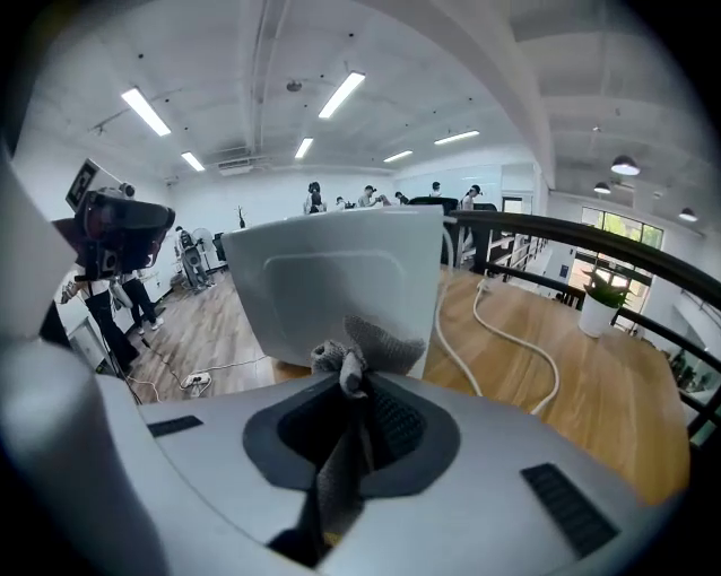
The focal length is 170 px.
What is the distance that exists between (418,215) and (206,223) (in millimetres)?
6251

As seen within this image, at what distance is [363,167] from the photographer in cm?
523.2

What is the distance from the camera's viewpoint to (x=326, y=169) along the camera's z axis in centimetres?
483.7

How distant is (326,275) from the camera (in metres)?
0.204

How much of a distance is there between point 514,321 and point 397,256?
1.441 feet

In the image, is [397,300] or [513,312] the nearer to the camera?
[397,300]

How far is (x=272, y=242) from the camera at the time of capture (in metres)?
0.200

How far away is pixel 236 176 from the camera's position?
3.893m

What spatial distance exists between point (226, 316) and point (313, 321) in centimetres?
254.1

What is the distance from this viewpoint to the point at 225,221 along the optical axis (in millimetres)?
4177

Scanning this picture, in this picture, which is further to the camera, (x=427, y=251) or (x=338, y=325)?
(x=338, y=325)

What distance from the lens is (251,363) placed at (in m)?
1.293

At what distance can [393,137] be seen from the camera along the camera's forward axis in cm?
420.6

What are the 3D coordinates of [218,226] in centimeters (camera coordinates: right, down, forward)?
(-426.2, -183.9, 411.4)

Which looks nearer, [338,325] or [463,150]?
[338,325]

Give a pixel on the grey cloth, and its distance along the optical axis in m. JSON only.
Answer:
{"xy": [364, 347], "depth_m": 0.109}

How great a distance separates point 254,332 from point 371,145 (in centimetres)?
654.4

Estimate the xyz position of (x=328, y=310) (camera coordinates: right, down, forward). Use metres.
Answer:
(-0.043, 0.030, 0.226)
